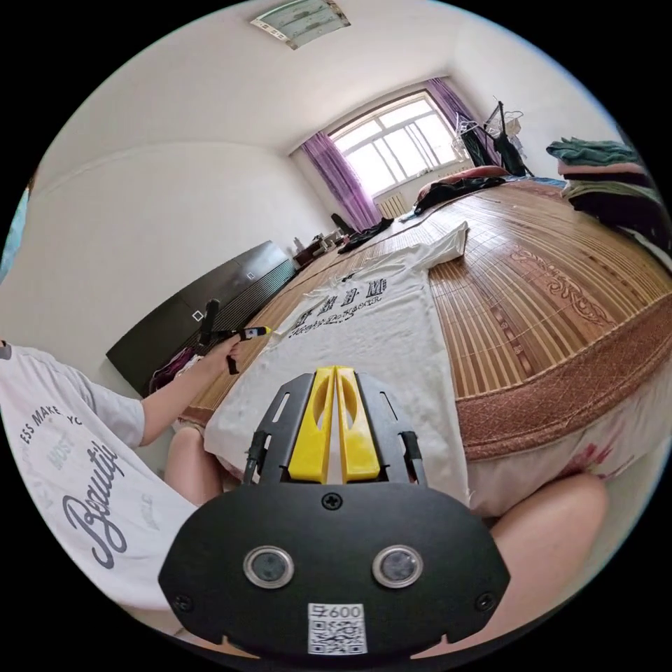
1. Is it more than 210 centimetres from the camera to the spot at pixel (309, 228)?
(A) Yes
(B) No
A
